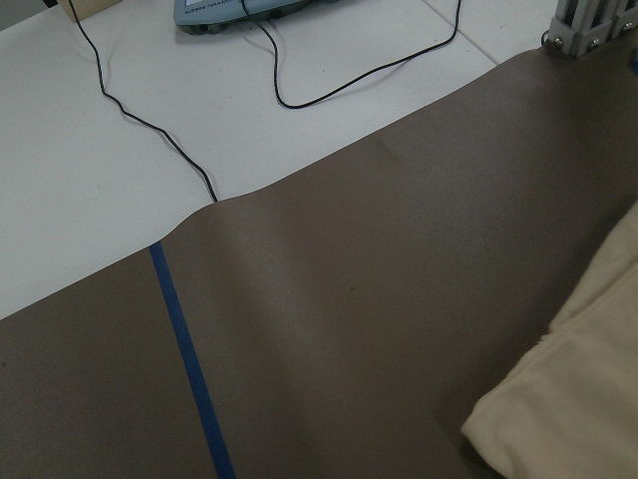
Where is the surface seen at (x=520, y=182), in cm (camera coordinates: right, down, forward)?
(14.4, -4.3, 33.2)

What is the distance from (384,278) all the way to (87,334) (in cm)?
22.2

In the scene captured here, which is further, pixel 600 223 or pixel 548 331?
pixel 600 223

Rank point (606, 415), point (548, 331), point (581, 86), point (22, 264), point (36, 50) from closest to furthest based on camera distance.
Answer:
1. point (606, 415)
2. point (548, 331)
3. point (581, 86)
4. point (22, 264)
5. point (36, 50)

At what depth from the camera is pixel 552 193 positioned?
323 millimetres

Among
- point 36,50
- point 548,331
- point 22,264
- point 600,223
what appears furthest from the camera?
point 36,50

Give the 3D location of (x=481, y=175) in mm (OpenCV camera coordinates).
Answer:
(120, -49, 342)

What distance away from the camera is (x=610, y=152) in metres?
0.329

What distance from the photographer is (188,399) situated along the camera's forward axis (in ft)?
0.989

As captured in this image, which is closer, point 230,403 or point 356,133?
point 230,403

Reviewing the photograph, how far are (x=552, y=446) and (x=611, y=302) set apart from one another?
3.58 inches

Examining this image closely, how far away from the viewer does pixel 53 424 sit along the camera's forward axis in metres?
0.312

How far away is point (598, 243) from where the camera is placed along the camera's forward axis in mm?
299

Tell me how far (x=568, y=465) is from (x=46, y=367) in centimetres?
34.2

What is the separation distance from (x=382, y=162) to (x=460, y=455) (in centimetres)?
21.4

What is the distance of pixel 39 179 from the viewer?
597 mm

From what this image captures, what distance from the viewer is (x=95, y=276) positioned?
0.367 meters

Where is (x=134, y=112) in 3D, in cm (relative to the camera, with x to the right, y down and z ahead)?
(-25.1, -17.6, 62.7)

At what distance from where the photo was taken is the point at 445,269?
0.311 metres

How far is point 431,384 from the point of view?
27.6cm

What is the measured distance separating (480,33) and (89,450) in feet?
1.930

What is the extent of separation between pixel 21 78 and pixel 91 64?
0.406 ft

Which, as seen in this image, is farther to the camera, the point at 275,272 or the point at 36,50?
the point at 36,50
